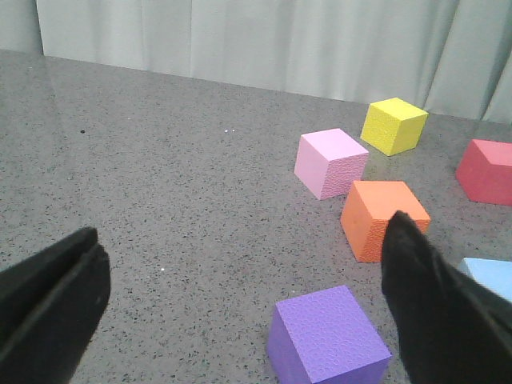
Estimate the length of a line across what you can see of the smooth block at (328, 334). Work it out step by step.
Actual size ≈ 7.8 cm
Opposite edges: (270, 334), (378, 334)
Size in the image = 378 - 270 = 108 px
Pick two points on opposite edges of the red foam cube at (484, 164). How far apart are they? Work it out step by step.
Actual size ≈ 8.1 cm
Opposite edges: (484, 140), (484, 202)
Size in the image = 202 - 140 = 62 px
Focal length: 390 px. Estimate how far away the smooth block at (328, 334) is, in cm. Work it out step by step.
Distance from the camera = focal length × actual size / size in the image = 390 × 7.8 / 108 = 28.2 cm
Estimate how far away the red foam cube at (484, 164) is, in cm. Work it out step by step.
Distance from the camera = focal length × actual size / size in the image = 390 × 8.1 / 62 = 51.0 cm
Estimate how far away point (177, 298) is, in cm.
34.9
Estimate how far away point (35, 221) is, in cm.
40.8
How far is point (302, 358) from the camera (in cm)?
25.2
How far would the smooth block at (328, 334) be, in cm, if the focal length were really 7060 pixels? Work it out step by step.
Distance from the camera = focal length × actual size / size in the image = 7060 × 7.8 / 108 = 509.9 cm
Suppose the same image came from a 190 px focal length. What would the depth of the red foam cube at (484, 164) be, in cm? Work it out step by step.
Distance from the camera = focal length × actual size / size in the image = 190 × 8.1 / 62 = 24.8 cm
